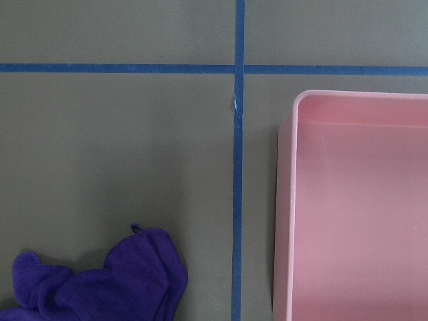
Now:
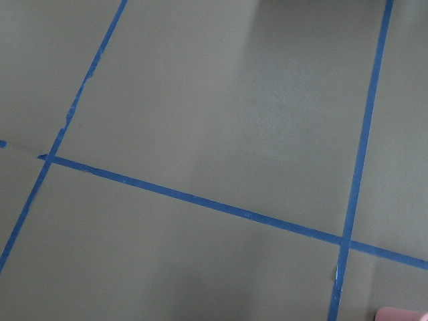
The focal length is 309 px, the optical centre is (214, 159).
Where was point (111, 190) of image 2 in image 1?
out of view
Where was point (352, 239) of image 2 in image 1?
[244, 63]
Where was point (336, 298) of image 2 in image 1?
[239, 126]
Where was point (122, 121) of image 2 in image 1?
out of view
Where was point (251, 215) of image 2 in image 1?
[136, 67]
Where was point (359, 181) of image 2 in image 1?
[243, 0]
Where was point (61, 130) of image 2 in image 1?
out of view
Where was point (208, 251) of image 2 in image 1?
[101, 117]
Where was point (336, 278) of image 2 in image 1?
[236, 107]
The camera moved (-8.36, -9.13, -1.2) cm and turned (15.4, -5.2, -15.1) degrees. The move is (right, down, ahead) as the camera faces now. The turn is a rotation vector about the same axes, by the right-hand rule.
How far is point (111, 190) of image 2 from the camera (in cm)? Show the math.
In image 1: out of view, so can't triangulate
Depth ≈ 40.4 cm
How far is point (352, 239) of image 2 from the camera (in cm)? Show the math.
In image 1: (244, 63)
Lens distortion: small
With the camera's turn undone = (244, 63) rotated by (-15.4, 5.2, 15.1) degrees = (283, 162)
Shift in y = 162 - 239 = -77 px
Pixels from centre = 162 - 159 = 3 px
Depth = (focal length * move down - pixels from centre * move ahead) / shift = (309 * (-9.13) - 3 * (-1.2)) / (-77) = (-2821.17 - (-3.6)) / (-77) = -2817.57 / (-77) = 36.6 cm
